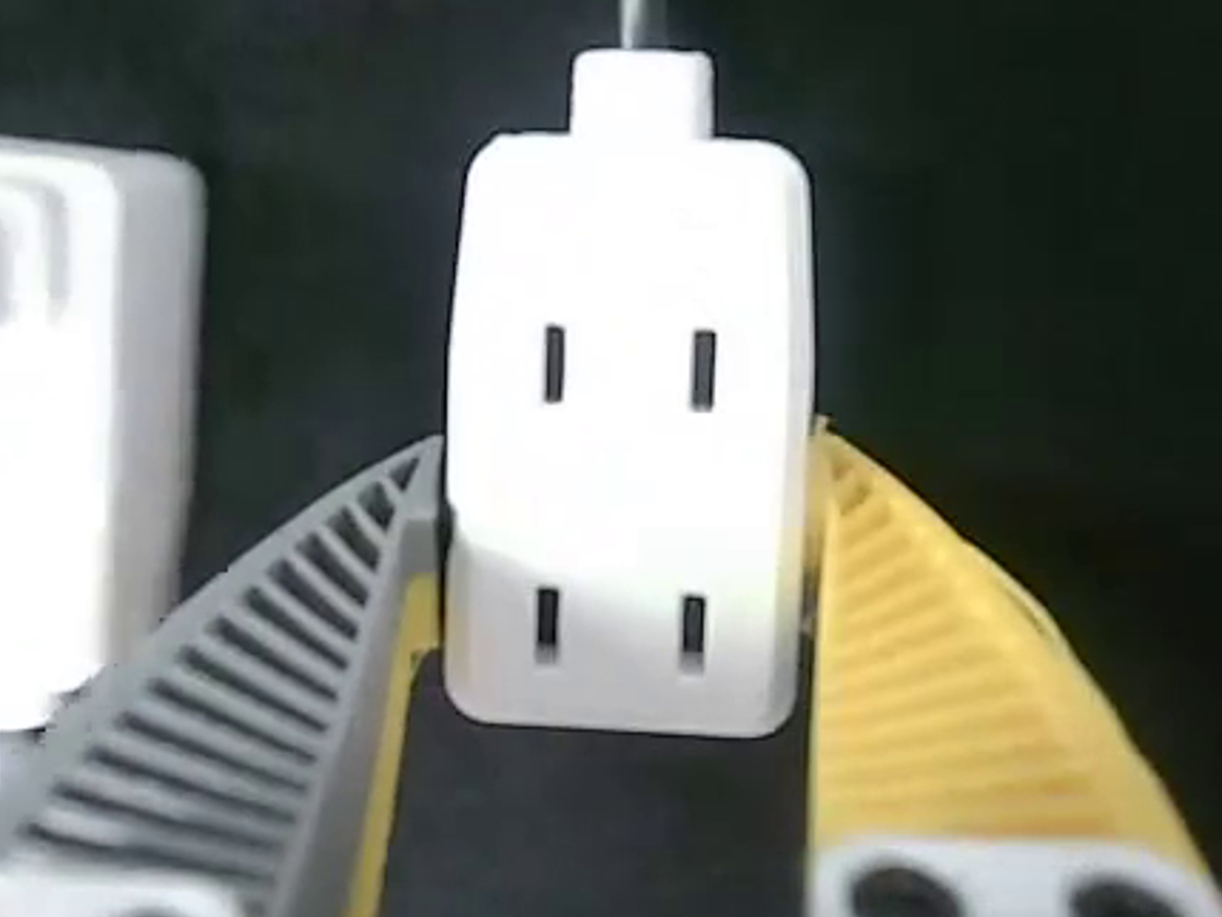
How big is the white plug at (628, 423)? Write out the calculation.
Physical span ≈ 5.4 cm
Endpoints: (625, 726), (633, 52)
Span in pixels = sqrt((633 - 625)^2 + (726 - 52)^2) = 674 px
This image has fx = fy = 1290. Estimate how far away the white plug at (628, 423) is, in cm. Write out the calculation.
Distance = focal length * physical span / span in pixels = 1290 * 5.4 / 674 = 10.3 cm
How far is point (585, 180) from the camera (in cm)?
10.2
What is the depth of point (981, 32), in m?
0.118
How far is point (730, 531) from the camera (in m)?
0.102
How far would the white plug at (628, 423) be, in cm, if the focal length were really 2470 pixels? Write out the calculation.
Distance = focal length * physical span / span in pixels = 2470 * 5.4 / 674 = 19.8 cm
